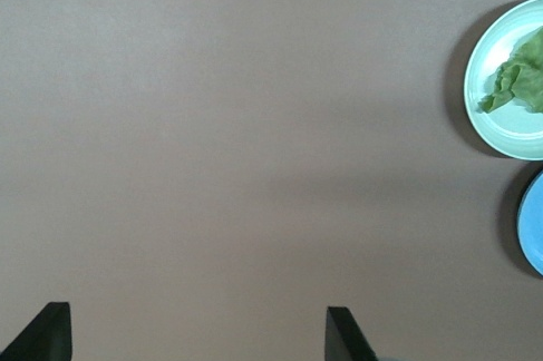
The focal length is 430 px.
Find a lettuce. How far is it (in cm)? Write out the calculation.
Pixel: (541, 79)
Opposite edges: (530, 36), (530, 111)
Size in pixels = 111 - 36 = 75 px
Actual size ~ 9.3 cm
Distance = focal length * actual size / size in pixels = 430 * 9.3 / 75 = 53.3 cm
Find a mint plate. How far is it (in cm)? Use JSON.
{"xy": [510, 133], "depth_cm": 54.8}
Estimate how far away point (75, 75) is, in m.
0.561
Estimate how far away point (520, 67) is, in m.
0.522
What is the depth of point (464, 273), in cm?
60.6
